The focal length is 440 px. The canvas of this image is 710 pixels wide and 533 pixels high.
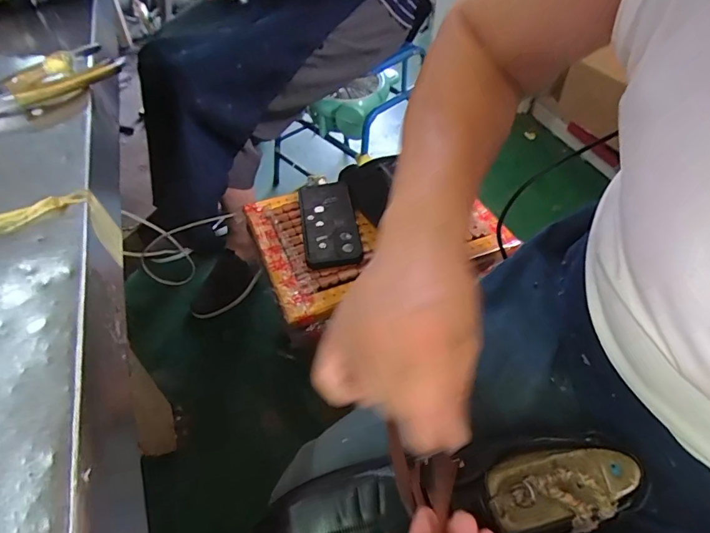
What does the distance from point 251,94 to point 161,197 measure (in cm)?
47.7

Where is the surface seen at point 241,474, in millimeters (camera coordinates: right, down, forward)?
(-234, 428, 913)

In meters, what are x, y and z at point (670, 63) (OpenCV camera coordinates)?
(0.145, -0.094, 0.204)

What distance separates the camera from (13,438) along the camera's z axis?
21.1 centimetres

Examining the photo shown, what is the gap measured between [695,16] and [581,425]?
28.3cm

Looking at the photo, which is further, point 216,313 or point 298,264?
point 216,313

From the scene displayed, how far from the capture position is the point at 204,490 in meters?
0.870

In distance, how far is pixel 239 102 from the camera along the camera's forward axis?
870mm

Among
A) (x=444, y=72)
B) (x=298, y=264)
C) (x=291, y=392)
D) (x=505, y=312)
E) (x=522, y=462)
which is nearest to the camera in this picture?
(x=522, y=462)

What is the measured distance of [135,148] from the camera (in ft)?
4.833

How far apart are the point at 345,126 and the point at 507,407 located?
94.0 cm

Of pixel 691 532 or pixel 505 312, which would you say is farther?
pixel 505 312

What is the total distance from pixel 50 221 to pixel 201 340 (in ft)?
2.684

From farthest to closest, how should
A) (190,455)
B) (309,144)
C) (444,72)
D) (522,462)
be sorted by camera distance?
(309,144)
(190,455)
(444,72)
(522,462)

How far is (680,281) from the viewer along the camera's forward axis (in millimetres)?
227

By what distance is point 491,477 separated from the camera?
274mm

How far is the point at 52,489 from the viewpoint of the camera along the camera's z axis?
0.195 m

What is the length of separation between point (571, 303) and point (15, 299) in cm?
40.7

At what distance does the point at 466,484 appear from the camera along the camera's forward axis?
27.3 cm

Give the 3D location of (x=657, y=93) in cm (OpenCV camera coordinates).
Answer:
(14.9, -8.5, 21.8)

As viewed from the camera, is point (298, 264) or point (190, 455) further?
point (190, 455)

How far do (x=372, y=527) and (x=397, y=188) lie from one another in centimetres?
23.3

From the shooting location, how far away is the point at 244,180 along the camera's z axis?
3.242 ft
